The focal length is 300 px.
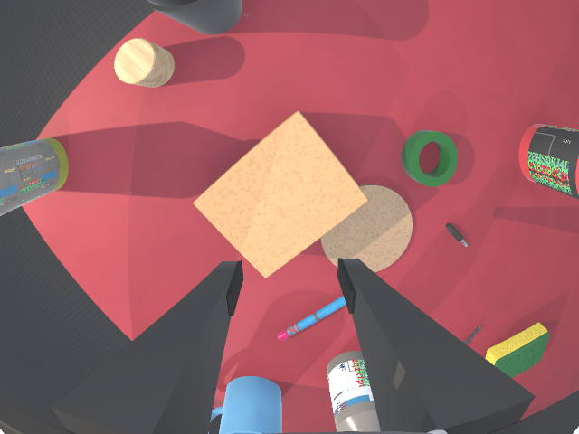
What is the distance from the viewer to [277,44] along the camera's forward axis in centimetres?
21.4

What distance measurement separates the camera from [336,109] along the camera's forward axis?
23.4 centimetres

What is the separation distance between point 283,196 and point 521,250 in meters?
0.30

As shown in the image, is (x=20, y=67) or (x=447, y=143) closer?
(x=447, y=143)

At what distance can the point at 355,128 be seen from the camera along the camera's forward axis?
239 mm

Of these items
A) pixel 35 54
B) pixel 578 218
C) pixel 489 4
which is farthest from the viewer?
pixel 35 54

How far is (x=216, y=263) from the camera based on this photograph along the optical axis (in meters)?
0.28

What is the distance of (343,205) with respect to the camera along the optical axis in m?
0.21

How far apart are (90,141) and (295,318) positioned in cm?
27.5

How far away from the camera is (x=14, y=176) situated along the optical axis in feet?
0.54

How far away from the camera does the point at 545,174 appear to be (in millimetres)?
213

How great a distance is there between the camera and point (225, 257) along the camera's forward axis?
27.5 centimetres

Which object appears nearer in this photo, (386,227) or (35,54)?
(386,227)

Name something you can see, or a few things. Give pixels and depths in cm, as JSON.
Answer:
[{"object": "pen", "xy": [312, 318], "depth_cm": 29.2}, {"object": "box", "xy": [281, 196], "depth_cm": 20.4}, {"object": "bottle", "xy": [351, 393], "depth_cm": 26.2}, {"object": "mug", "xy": [251, 407], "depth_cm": 28.5}, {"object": "cylinder", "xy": [144, 63], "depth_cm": 17.7}, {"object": "coaster", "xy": [372, 231], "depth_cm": 26.6}]

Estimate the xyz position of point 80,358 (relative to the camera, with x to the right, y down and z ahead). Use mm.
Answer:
(-1403, 952, 1496)

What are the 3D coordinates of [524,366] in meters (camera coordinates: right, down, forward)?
(0.367, 0.234, 0.320)

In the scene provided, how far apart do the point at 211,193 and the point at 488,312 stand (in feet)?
1.19

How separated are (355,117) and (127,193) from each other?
21.8 centimetres
